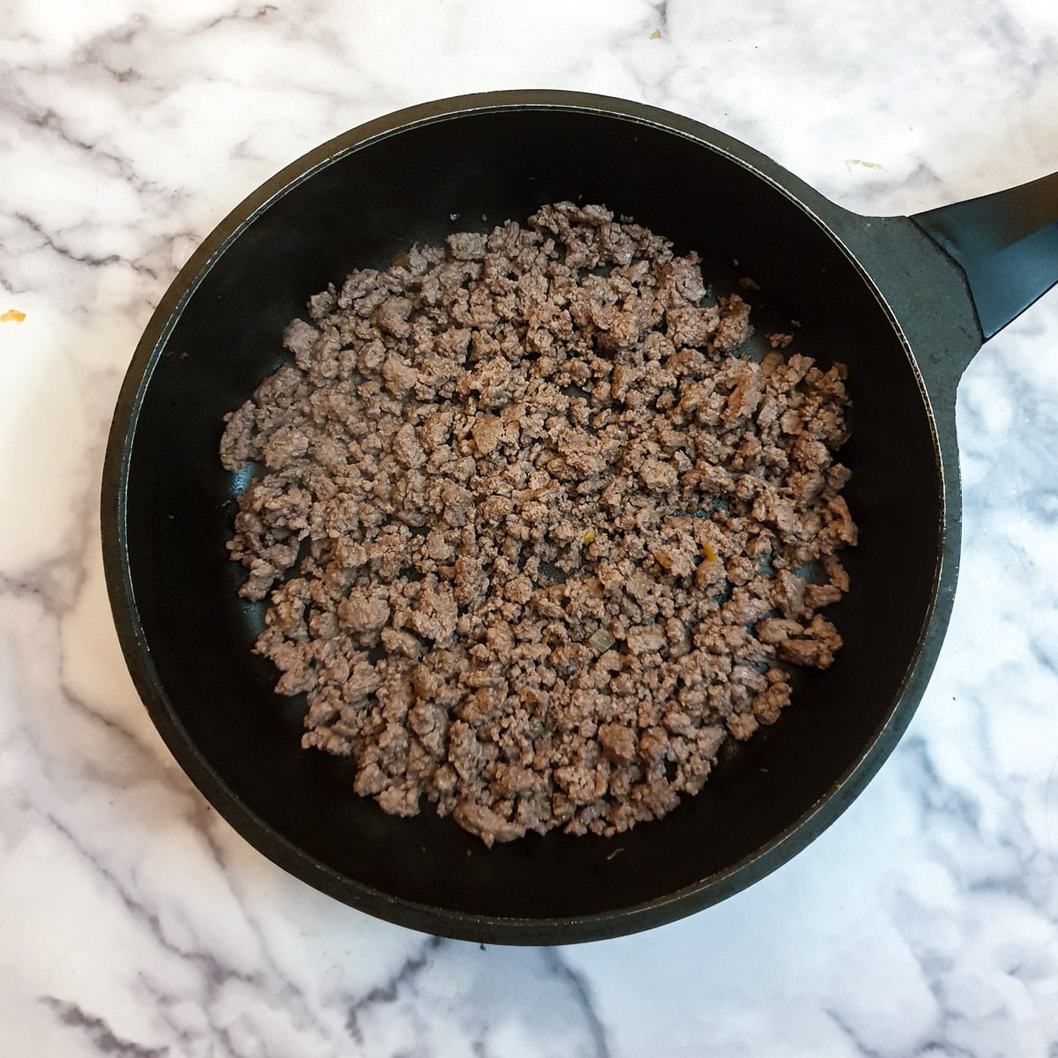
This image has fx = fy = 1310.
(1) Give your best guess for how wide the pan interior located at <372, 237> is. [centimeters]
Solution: about 28.6 centimeters
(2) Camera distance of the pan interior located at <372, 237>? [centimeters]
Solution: about 48.2 centimeters
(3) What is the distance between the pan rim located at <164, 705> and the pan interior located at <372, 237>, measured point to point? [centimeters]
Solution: about 18.7 centimeters
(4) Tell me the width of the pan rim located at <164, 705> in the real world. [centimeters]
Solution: about 26.8 centimeters
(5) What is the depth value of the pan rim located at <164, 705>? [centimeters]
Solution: about 41.3 centimeters
